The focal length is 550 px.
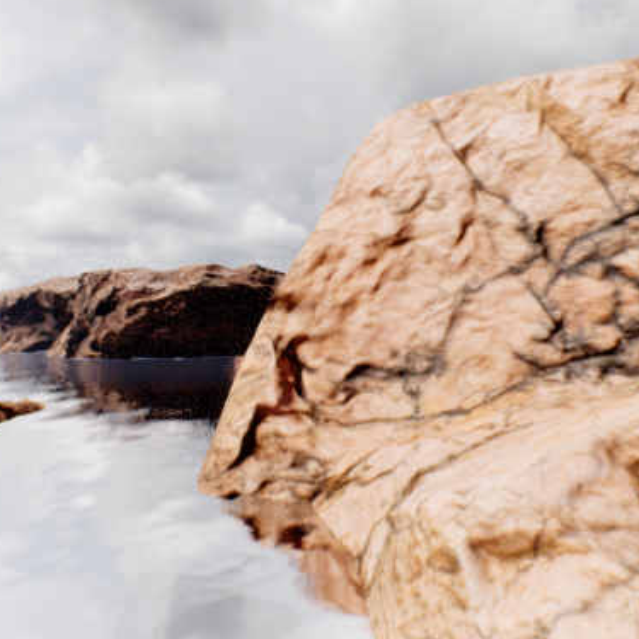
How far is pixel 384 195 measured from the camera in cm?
4418

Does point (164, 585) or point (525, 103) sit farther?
point (525, 103)

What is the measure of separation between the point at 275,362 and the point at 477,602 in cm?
2464

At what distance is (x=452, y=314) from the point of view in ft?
123

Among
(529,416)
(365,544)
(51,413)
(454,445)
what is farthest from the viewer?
(51,413)

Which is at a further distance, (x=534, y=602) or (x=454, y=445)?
(x=454, y=445)

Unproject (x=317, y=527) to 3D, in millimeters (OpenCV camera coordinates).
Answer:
(-230, 9733, 27888)

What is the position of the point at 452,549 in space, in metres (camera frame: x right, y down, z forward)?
(3.81, 6.60, 17.54)

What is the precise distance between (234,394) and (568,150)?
2771cm

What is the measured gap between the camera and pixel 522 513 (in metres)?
17.1

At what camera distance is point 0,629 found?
19.8 meters

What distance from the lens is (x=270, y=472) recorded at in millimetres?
32614

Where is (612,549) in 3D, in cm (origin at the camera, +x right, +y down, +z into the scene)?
(720, 556, 1520)

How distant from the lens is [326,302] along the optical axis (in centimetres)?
4204

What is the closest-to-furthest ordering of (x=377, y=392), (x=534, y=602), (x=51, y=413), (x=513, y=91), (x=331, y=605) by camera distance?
(x=534, y=602)
(x=331, y=605)
(x=377, y=392)
(x=513, y=91)
(x=51, y=413)

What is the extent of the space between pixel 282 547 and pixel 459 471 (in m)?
8.86

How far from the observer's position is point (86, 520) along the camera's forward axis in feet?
93.6

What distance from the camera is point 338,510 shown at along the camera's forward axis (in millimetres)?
28323

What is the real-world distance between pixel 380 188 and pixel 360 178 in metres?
2.31

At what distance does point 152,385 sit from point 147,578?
147 ft

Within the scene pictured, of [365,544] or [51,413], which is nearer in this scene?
[365,544]

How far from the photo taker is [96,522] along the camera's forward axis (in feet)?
93.0

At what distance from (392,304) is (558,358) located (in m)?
11.3
